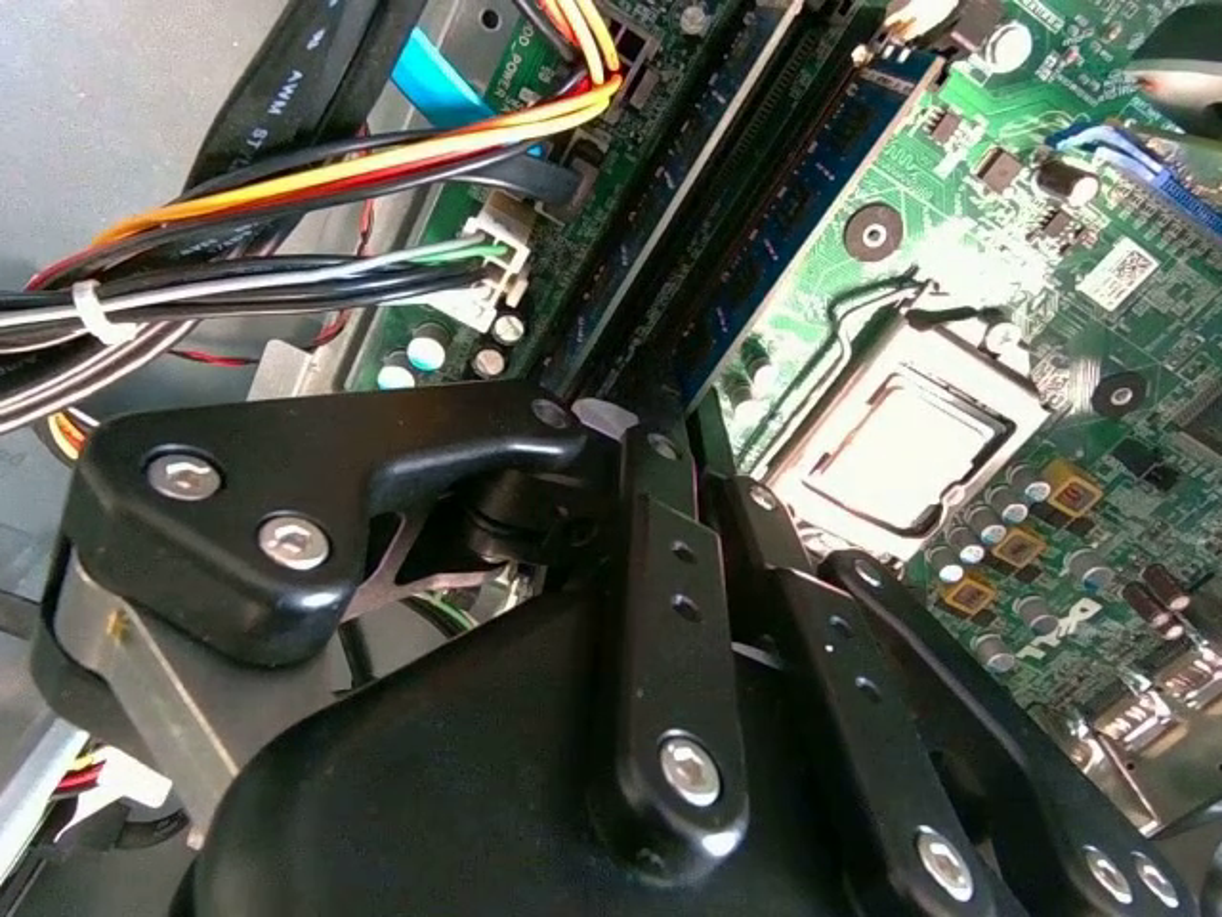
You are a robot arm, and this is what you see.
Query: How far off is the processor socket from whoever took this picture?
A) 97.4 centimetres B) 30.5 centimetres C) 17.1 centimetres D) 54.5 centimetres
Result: C
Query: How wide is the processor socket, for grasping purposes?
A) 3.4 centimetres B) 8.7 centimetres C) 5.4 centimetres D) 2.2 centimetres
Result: C
